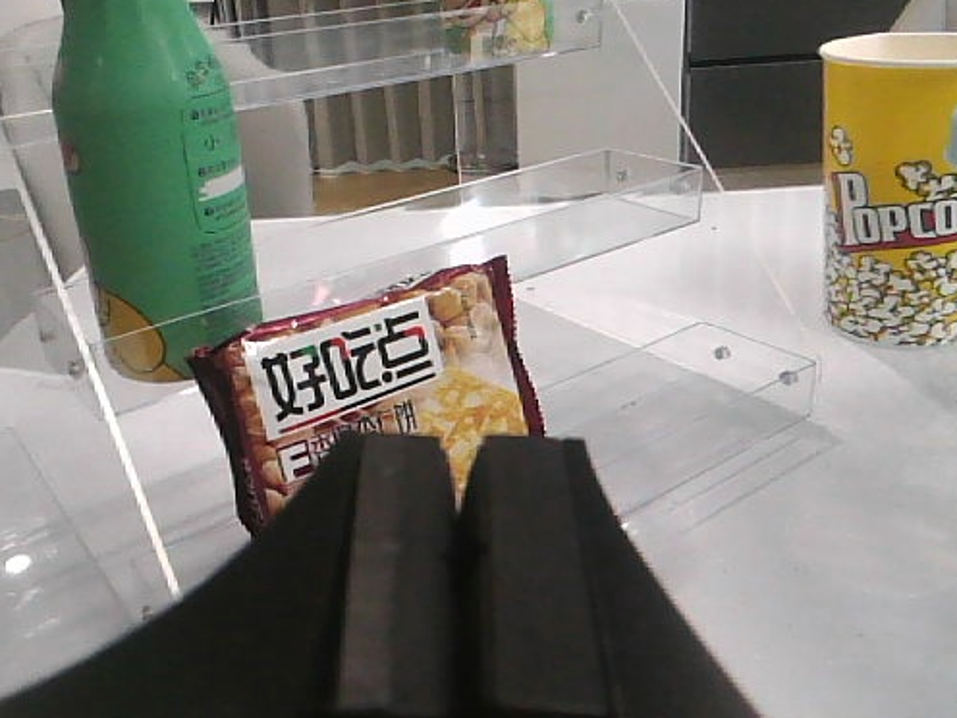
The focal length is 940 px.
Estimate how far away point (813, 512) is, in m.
0.440
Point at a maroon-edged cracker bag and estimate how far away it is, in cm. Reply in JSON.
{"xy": [375, 385], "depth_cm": 37.0}
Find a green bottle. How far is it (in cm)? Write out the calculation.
Pixel: (155, 128)
Edges: (58, 134), (233, 101)
Span in the image = sqrt((233 - 58)**2 + (134 - 101)**2) = 178 px
Physical span ~ 6.4 cm
Distance = focal length * physical span / span in the image = 940 * 6.4 / 178 = 33.8 cm
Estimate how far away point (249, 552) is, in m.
0.086
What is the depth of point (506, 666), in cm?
7.3
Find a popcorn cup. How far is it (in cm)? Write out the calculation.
Pixel: (915, 186)
Edges: (933, 31), (933, 344)
Span in the image = 344 - 31 = 313 px
Physical span ~ 19.8 cm
Distance = focal length * physical span / span in the image = 940 * 19.8 / 313 = 59.5 cm
